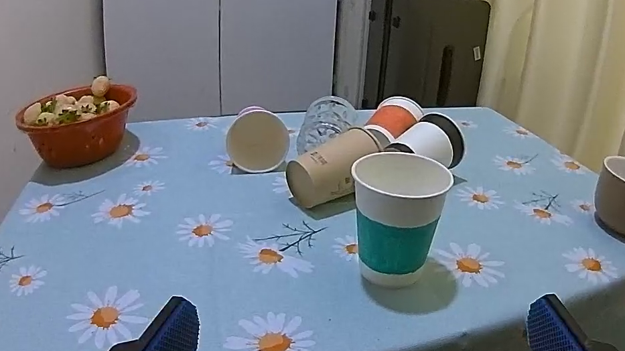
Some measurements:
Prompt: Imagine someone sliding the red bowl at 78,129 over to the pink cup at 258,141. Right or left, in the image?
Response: right

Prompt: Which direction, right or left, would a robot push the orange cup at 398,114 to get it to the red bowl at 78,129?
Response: left

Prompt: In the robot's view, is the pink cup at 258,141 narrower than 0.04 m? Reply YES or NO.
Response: NO.

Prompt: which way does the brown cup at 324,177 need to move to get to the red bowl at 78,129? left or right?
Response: left

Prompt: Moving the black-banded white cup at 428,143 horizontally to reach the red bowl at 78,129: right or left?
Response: left

